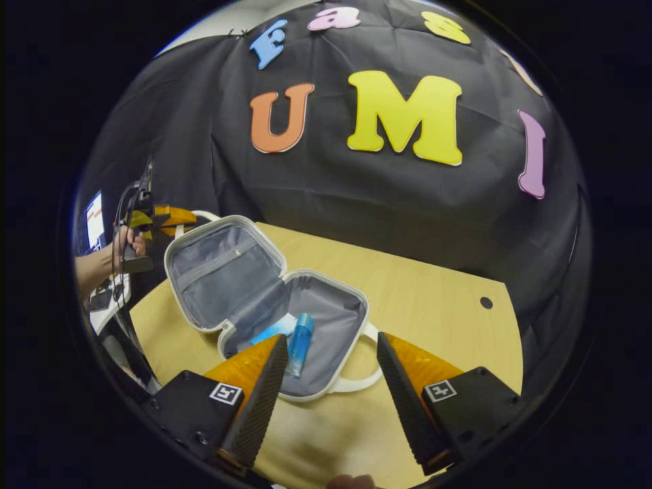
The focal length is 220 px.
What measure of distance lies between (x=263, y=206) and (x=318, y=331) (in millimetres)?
619

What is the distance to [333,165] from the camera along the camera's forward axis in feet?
2.298

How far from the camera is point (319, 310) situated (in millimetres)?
419

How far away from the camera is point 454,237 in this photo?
644mm

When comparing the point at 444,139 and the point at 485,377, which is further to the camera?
the point at 444,139

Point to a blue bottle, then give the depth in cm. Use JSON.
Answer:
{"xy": [300, 343], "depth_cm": 32.5}

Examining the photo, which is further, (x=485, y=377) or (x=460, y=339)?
(x=460, y=339)

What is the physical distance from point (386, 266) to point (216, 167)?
739mm

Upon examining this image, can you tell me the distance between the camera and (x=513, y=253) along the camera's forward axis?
582 millimetres

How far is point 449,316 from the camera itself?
1.494 ft

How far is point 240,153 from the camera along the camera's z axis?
722 mm

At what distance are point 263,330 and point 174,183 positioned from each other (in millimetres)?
838

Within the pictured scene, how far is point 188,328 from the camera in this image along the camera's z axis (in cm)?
36.7

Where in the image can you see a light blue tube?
(277, 330)

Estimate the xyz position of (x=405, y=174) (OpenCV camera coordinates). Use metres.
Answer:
(0.238, -0.246, 0.617)

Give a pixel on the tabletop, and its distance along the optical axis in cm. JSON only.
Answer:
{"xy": [433, 305], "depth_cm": 48.9}

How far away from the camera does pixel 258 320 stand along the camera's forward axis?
1.126 feet

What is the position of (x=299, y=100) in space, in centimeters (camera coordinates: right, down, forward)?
(-9.1, -56.8, 61.4)

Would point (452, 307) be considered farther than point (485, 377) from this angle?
Yes

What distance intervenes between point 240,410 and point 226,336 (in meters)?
0.261
